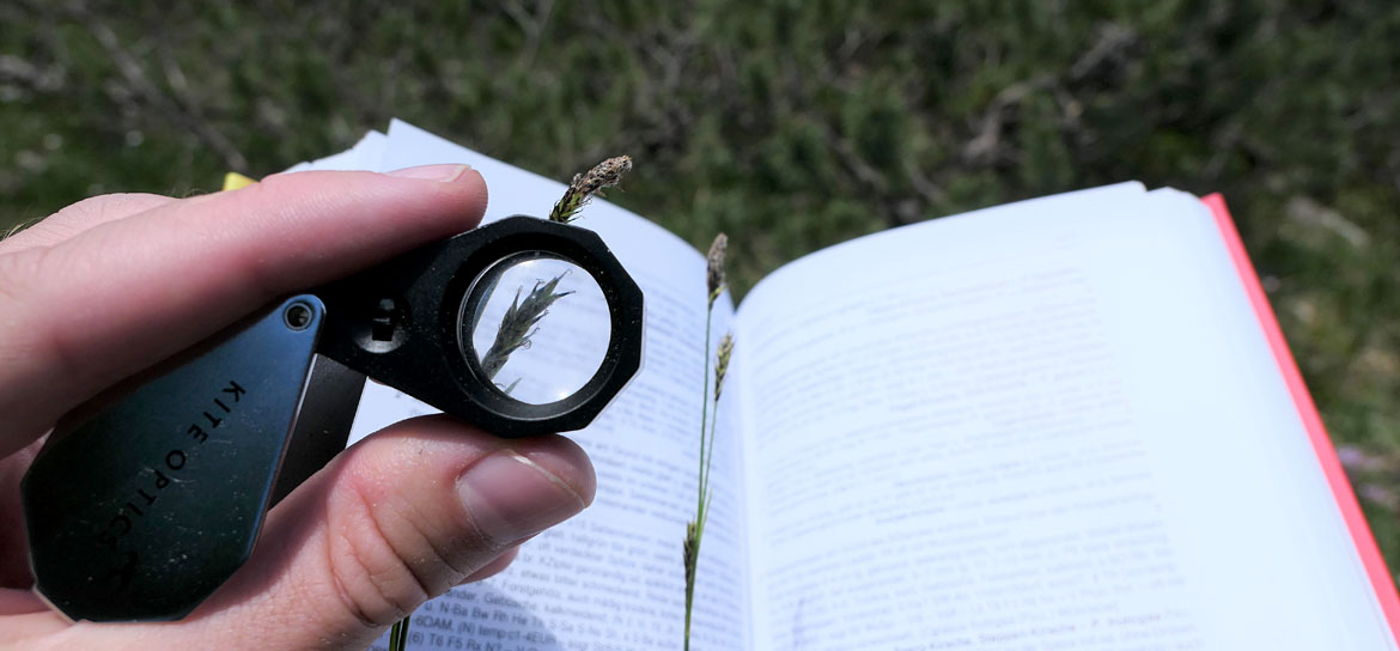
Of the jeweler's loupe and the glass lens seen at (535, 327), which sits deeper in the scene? the glass lens
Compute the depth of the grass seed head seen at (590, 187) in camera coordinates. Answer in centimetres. 13.0 cm
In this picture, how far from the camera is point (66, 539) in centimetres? 12.2 cm
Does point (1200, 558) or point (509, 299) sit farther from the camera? point (1200, 558)
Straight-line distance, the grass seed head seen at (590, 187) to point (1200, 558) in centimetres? 14.2 cm
